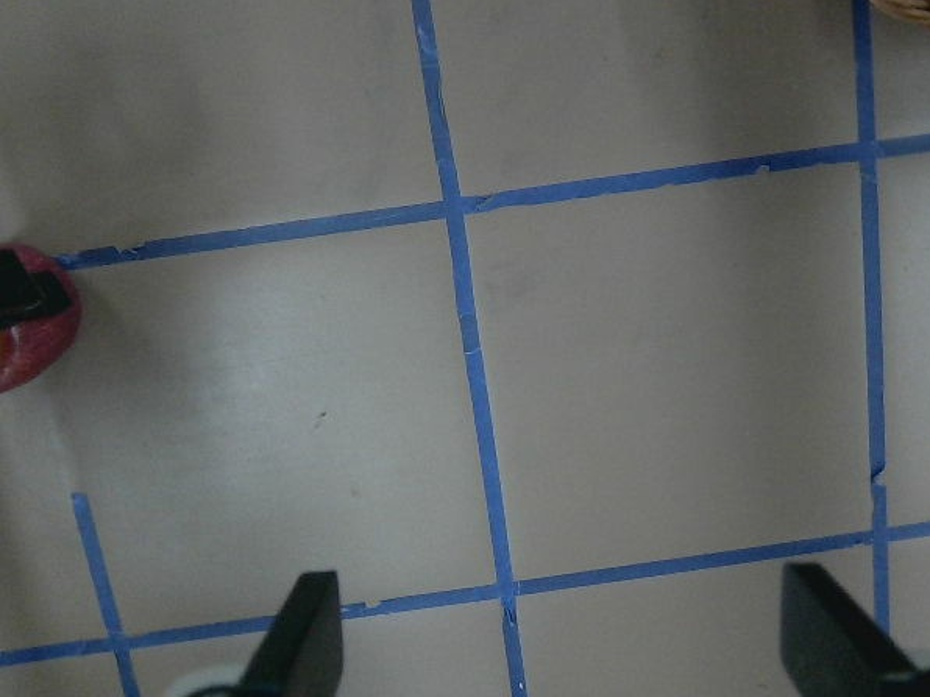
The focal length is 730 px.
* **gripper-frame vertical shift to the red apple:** 2.4 cm up
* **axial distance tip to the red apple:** 20.1 cm
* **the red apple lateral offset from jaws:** 24.5 cm to the left
